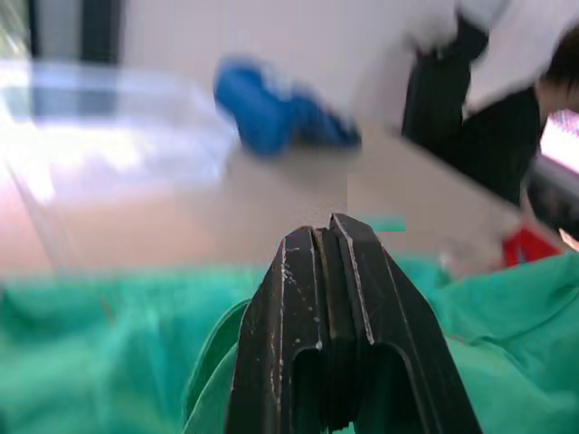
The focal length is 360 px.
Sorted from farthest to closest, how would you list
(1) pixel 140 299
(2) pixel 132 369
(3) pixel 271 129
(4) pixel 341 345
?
(3) pixel 271 129 > (1) pixel 140 299 > (2) pixel 132 369 > (4) pixel 341 345

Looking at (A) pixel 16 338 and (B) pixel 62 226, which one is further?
(B) pixel 62 226

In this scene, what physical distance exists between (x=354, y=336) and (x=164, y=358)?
151 mm

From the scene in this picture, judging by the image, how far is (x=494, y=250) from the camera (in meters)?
0.445

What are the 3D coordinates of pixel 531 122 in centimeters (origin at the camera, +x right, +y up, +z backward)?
(62.6, 24.3, -91.2)

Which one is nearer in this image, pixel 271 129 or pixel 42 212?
pixel 42 212

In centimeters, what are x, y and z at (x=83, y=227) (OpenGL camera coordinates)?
(-16.1, -0.9, -27.6)

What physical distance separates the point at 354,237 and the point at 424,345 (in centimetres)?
2.7

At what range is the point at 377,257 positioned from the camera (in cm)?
7.1

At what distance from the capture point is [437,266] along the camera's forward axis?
1.144 feet

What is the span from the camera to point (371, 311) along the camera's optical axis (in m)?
0.060

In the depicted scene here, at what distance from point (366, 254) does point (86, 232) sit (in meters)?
0.264

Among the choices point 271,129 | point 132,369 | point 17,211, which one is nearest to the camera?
point 132,369

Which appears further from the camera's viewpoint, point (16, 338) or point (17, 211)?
point (17, 211)

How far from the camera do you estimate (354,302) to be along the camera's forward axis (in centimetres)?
6.3

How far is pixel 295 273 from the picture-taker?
6.8 cm

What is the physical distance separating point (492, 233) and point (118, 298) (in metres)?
0.468

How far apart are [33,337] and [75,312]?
0.023 metres

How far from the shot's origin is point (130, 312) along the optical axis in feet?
0.658

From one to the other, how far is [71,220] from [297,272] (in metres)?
0.272

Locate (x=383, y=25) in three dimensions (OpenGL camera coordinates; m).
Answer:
(0.213, 0.434, -0.806)

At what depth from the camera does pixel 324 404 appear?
0.198ft

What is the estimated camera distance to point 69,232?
26.7 centimetres
